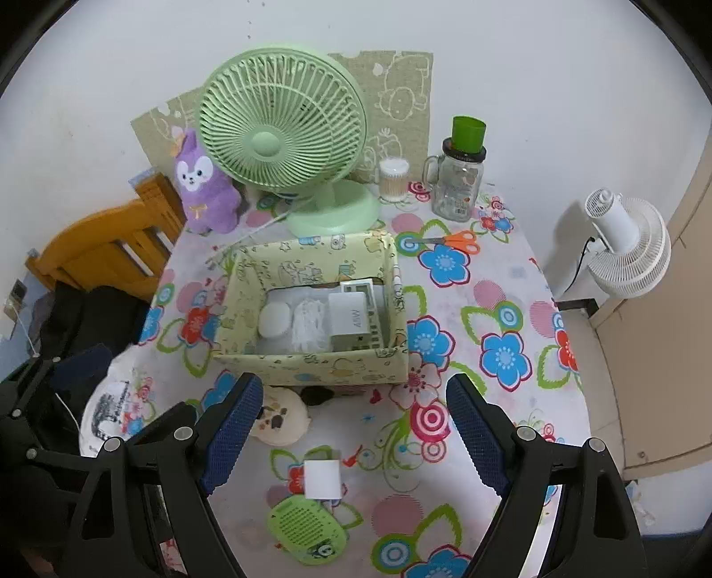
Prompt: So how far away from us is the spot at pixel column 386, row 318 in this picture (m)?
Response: Looks like 0.346 m.

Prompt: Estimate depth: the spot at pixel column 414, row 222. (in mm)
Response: Somewhere near 458 mm.

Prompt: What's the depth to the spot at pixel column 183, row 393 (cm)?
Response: Around 32.5 cm.

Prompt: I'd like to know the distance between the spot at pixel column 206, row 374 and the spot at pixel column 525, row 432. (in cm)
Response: It's about 38.4 cm.

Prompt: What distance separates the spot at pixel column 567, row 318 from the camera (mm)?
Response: Roughly 1079 mm from the viewpoint.

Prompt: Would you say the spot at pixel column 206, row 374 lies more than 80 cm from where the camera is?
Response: no

